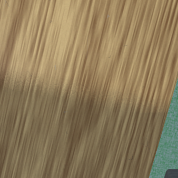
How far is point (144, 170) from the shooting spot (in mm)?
191

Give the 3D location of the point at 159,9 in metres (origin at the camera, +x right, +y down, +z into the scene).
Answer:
(0.042, -0.048, 0.173)

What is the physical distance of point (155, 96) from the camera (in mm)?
183

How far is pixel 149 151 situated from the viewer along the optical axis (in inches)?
7.45

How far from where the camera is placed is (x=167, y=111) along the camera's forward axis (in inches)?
7.33

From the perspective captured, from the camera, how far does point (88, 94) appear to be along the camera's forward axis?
0.589 feet

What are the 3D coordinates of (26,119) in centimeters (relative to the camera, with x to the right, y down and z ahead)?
(-4.0, 2.0, 18.0)

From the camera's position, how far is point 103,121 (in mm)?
183

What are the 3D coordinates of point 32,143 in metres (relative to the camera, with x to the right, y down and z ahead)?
(-0.036, 0.035, 0.183)

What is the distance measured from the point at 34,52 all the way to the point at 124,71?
5.7 cm

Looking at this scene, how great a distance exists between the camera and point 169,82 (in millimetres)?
182

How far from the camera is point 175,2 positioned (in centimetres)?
17.3

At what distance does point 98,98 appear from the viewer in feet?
0.592
